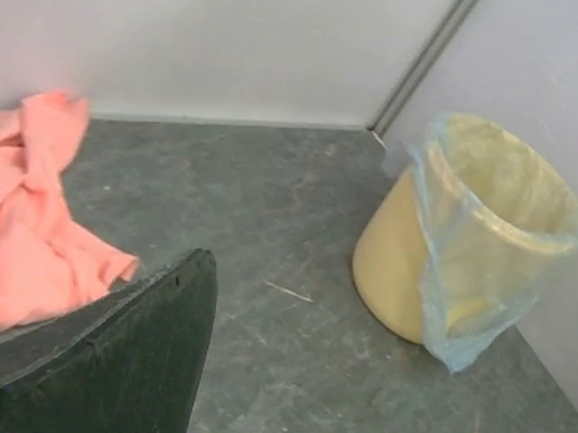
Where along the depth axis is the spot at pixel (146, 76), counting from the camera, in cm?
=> 91.8 centimeters
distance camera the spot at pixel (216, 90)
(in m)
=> 0.990 meters
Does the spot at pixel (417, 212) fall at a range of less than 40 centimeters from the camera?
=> no
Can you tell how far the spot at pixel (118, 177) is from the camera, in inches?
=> 33.3 inches
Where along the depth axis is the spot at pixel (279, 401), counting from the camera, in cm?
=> 71.9 centimeters
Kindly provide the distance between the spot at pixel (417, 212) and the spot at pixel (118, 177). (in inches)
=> 14.7 inches
